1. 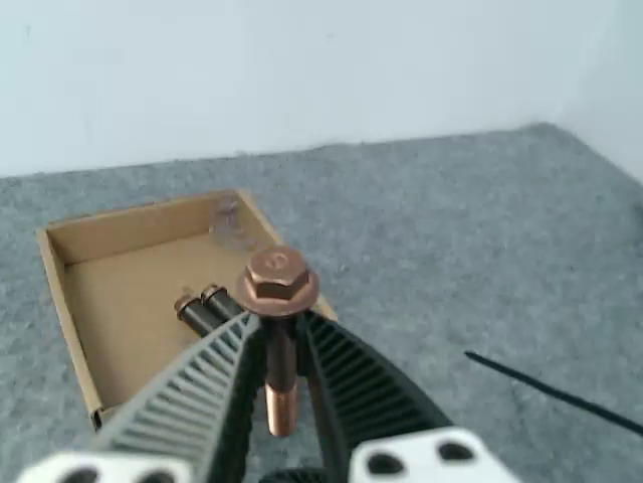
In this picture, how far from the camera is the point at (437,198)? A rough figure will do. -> 539 mm.
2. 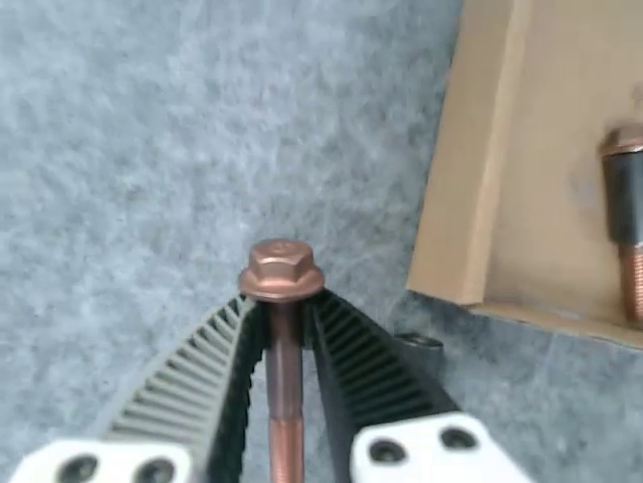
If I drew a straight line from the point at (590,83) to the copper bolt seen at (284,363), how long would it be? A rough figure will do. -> 161 mm.
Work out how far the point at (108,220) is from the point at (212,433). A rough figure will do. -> 101 mm.
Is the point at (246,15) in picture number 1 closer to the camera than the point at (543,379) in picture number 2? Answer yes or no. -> No.
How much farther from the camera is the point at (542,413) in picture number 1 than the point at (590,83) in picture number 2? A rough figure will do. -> 165 mm.
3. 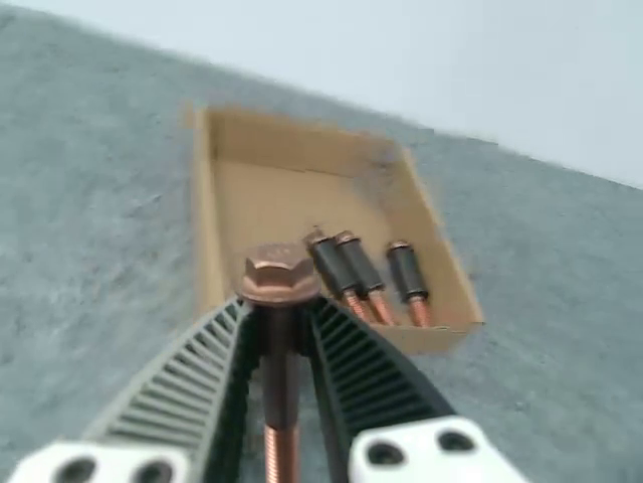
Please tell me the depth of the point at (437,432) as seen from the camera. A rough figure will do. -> 73 mm.
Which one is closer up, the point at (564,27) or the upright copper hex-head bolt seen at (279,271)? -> The upright copper hex-head bolt seen at (279,271).
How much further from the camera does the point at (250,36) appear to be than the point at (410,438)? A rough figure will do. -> 398 mm.
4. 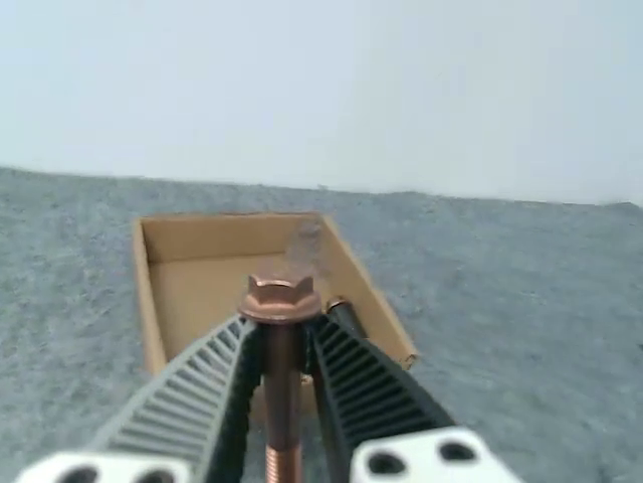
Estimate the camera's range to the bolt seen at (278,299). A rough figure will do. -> 119 mm.
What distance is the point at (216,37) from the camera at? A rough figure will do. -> 455 mm.
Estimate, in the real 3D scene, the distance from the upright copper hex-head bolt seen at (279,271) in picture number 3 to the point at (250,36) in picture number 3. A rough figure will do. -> 415 mm.
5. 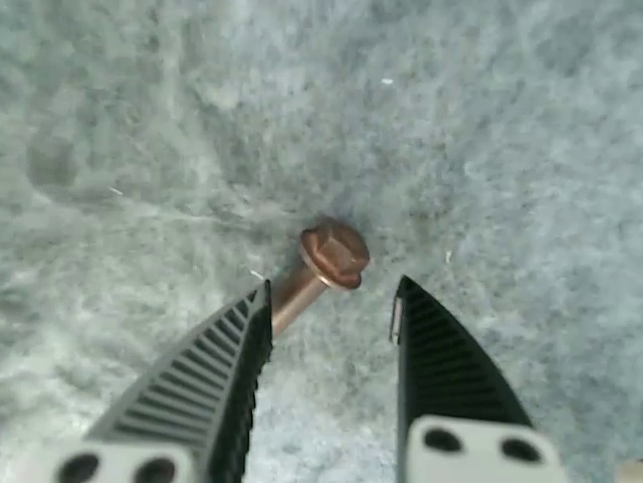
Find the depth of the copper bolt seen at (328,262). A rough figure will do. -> 120 mm.
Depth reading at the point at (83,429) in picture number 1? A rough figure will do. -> 292 mm.
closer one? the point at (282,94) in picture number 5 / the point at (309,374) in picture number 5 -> The point at (282,94) in picture number 5.
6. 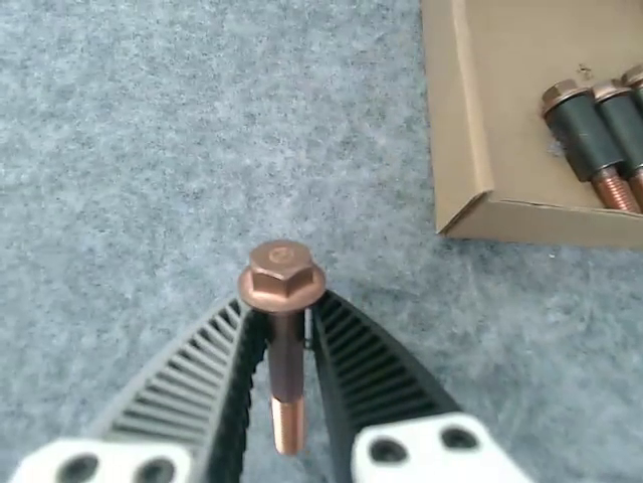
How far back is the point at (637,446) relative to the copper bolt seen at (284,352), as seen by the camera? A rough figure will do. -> 53 mm.
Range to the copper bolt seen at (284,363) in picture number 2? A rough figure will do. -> 128 mm.
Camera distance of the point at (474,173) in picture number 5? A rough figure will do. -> 116 mm.
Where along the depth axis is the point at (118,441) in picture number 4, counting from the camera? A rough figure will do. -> 78 mm.
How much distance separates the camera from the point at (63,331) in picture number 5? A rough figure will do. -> 143 mm.
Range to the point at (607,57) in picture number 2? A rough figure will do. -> 181 mm.
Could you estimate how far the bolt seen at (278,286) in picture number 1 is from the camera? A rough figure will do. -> 112 mm.
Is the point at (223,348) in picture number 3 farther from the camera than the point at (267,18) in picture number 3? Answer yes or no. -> No.
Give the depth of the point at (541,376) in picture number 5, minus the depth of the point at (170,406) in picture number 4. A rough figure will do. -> 61 mm.
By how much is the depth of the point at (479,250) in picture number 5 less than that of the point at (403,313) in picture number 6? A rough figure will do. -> 59 mm.
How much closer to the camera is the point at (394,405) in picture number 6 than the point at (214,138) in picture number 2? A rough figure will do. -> 76 mm.
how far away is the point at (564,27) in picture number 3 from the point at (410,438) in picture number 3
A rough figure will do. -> 525 mm.
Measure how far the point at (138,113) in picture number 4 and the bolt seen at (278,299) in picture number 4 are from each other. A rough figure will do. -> 439 mm.
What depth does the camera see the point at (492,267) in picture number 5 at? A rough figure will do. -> 129 mm.
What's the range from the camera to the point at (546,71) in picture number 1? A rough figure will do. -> 706 mm.
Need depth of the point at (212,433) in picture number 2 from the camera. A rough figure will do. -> 78 mm.
